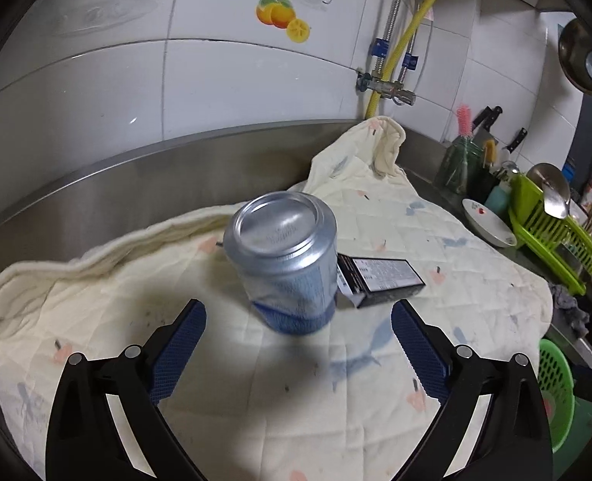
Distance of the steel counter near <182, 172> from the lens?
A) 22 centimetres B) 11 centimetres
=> A
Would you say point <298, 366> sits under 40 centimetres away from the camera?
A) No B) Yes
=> B
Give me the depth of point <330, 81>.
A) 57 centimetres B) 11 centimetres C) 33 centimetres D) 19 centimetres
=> C
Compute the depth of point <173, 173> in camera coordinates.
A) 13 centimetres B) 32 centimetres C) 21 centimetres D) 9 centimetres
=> C
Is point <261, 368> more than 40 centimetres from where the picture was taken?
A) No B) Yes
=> A
